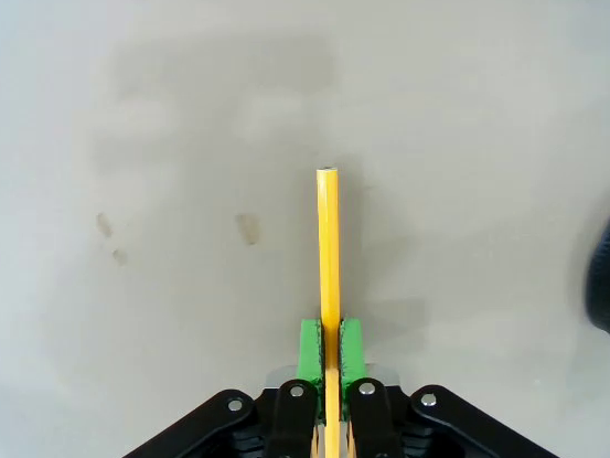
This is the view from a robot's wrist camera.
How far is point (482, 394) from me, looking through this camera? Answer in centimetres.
About 17.9 cm.
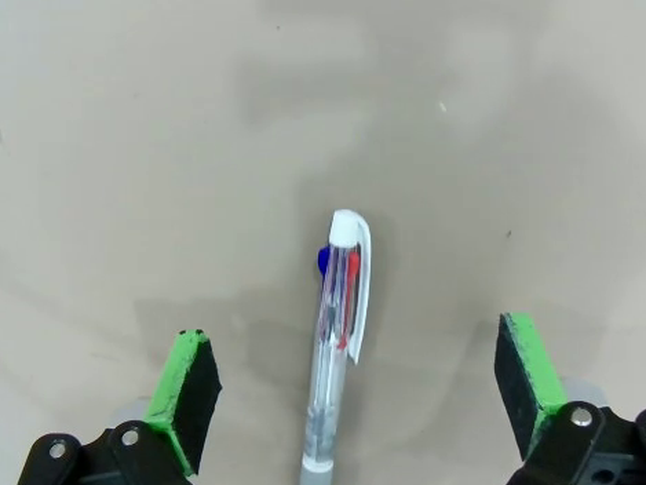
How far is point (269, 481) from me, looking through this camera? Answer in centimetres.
About 17.7 cm.
